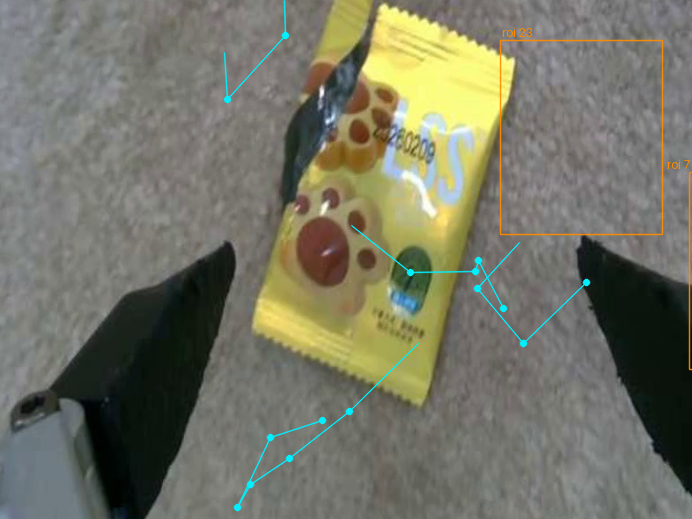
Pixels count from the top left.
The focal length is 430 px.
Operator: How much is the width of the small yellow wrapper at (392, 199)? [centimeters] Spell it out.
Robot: Six centimetres
